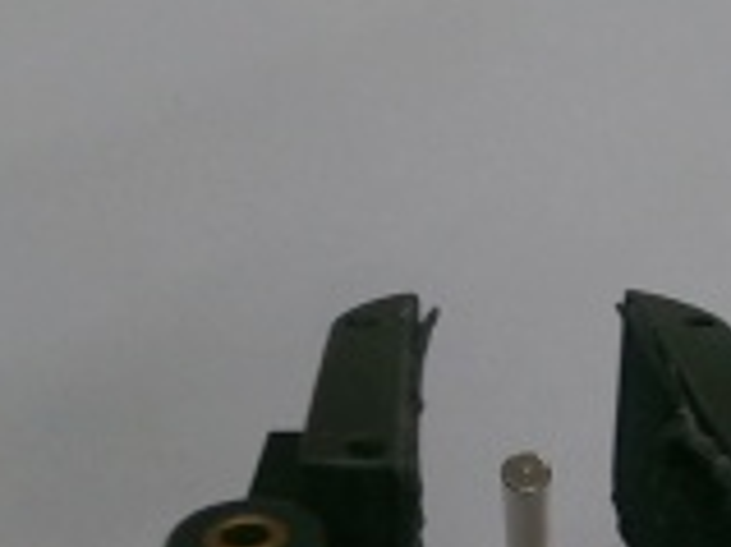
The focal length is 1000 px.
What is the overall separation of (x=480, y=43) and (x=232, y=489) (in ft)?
0.418

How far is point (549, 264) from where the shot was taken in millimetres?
214

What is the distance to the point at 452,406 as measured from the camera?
0.643ft

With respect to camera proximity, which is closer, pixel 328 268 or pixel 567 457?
pixel 567 457

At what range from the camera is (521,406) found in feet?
0.643

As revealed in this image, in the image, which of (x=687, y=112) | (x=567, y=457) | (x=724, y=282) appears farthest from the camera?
(x=687, y=112)

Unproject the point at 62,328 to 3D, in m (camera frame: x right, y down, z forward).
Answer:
(-0.061, 0.011, 0.205)

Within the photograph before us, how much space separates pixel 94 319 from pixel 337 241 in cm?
5.3

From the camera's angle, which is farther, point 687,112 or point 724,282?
point 687,112

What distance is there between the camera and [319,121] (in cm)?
23.5

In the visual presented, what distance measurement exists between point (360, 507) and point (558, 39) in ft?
0.657

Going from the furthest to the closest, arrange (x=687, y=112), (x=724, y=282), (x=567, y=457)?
(x=687, y=112) → (x=724, y=282) → (x=567, y=457)

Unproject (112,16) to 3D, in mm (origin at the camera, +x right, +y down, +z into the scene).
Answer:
(-62, -63, 252)

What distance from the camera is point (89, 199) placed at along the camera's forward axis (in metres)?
0.223

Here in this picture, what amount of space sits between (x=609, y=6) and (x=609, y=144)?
4.6 centimetres

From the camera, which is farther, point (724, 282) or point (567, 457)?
point (724, 282)

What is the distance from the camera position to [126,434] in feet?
0.633

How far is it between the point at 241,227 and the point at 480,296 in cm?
5.4

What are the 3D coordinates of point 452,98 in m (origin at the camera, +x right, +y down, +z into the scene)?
(0.021, -0.041, 0.239)

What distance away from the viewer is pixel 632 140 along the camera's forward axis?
0.766 feet

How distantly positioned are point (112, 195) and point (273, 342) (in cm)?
5.2

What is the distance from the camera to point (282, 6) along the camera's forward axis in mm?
255

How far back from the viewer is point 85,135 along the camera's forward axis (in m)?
0.232
